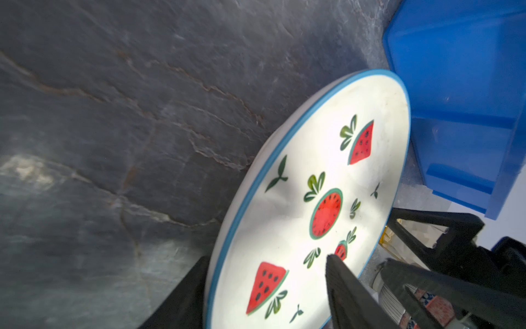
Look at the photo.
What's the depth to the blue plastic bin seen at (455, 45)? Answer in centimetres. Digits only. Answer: 13.0
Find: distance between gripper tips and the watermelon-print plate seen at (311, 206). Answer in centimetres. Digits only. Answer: 5.3
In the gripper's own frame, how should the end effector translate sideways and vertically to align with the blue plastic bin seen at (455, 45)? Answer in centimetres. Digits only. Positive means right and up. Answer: 13.4, 9.8
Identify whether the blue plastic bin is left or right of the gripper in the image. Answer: right
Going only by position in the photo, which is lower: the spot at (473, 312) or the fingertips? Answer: the spot at (473, 312)
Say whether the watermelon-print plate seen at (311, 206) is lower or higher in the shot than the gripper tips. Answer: higher
